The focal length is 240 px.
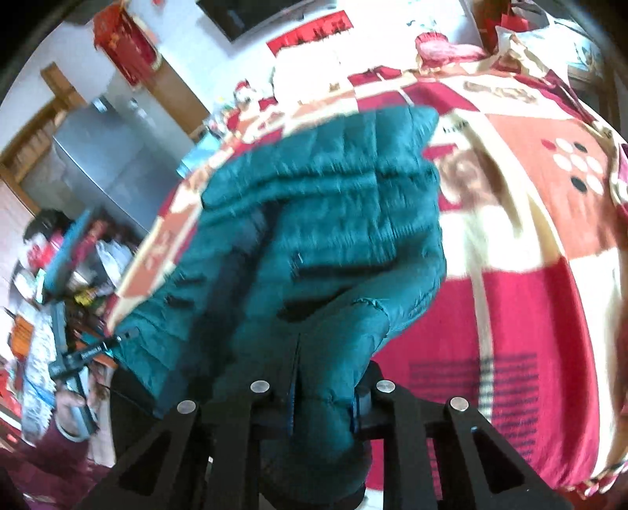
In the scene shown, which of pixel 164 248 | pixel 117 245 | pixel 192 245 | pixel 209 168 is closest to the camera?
pixel 192 245

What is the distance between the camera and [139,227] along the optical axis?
4.517 feet

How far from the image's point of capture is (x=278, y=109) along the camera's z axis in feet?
2.991

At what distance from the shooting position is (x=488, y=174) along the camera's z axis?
8.89 inches

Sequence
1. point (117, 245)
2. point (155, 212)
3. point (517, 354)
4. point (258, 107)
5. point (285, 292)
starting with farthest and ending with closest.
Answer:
point (155, 212), point (117, 245), point (258, 107), point (285, 292), point (517, 354)

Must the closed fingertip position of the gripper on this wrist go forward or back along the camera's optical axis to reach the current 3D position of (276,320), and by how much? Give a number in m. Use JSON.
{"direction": "forward", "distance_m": 0.095}

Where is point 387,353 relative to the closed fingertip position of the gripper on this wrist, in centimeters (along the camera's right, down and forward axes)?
(5.8, 2.6, 5.8)

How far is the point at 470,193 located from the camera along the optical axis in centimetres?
22.5

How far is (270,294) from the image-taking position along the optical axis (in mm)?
246

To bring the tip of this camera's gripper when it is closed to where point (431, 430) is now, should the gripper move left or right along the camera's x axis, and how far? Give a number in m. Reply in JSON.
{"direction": "right", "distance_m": 0.038}

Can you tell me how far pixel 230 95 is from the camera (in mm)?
1178

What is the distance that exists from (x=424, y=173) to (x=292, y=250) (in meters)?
0.181

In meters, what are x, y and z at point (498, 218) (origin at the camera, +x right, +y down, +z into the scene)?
(0.188, -0.061, 0.192)

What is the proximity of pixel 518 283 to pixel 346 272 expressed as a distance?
15.9 cm

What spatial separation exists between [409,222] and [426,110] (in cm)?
23.1

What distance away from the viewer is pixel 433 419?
0.064 m

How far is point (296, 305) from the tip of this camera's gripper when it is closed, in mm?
97

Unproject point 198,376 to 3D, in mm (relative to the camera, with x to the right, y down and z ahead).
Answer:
(-128, 108, 226)

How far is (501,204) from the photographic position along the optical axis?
0.198 m

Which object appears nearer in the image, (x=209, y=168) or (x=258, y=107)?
(x=209, y=168)

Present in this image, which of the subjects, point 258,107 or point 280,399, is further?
point 258,107

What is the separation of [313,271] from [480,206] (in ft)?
0.645

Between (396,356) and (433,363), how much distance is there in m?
0.031

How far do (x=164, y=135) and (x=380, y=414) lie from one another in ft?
7.264

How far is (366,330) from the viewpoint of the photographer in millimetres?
118

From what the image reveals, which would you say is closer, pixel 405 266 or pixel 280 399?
pixel 280 399

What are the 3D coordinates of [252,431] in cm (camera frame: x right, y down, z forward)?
(-2.0, 4.7, 6.2)
